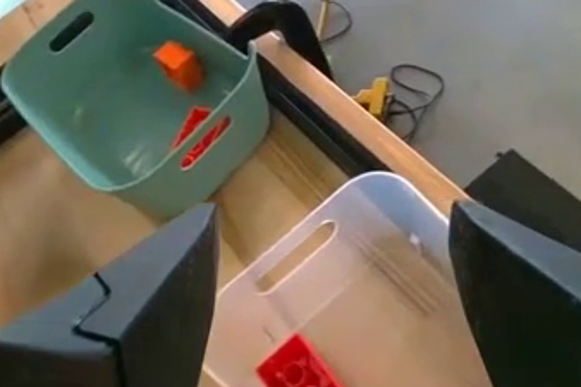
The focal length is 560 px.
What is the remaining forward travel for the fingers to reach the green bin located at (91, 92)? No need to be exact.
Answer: To be level with the green bin located at (91, 92), the gripper must still advance 38cm.
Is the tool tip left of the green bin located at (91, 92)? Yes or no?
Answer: no
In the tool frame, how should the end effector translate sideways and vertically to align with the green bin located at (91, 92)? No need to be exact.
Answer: To center the green bin located at (91, 92) on the tool axis, the gripper moves 19cm left and 9cm down.
